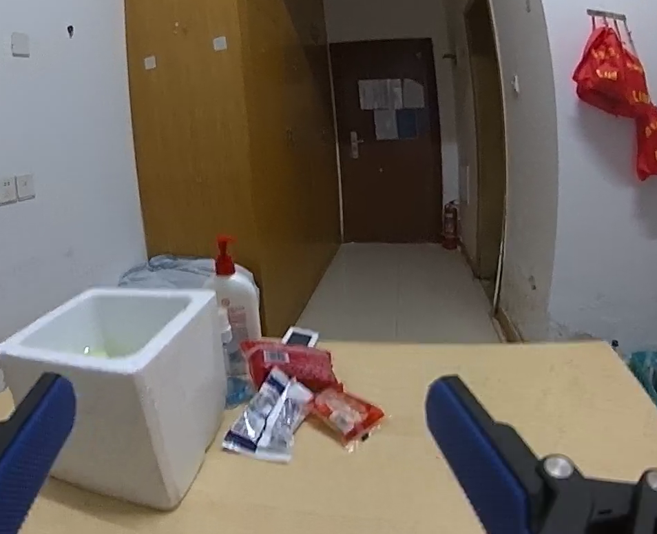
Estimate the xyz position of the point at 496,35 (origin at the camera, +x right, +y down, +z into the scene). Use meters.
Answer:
(1.022, -1.286, 2.025)

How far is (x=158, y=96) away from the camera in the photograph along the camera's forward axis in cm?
171.6

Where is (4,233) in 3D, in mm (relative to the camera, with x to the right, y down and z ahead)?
(-1042, -106, 1073)

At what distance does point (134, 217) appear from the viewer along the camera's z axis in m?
1.839

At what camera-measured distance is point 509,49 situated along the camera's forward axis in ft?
6.057

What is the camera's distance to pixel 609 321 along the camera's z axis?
5.127ft

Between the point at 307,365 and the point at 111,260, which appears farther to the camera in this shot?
the point at 111,260

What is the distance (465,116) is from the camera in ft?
10.987

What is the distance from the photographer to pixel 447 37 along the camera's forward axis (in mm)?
3630

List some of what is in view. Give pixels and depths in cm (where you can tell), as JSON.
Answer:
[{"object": "blue-and-white pouch", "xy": [268, 417], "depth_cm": 45.0}, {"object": "lotion pump bottle", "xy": [233, 296], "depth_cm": 55.2}, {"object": "white foam box", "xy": [138, 406], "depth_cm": 28.9}, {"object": "red packet", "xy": [289, 360], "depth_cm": 51.6}, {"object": "smaller red-and-clear snack pack", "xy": [349, 417]}]

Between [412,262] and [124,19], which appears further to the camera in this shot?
[412,262]

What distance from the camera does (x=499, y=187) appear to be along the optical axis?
287.2 centimetres

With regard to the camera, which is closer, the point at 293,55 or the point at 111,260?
the point at 111,260

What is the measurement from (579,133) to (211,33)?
1.588 meters

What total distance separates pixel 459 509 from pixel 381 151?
402.3 cm

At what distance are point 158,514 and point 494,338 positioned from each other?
7.270ft

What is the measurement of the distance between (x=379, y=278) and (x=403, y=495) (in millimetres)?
3013

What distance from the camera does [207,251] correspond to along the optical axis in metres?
1.909
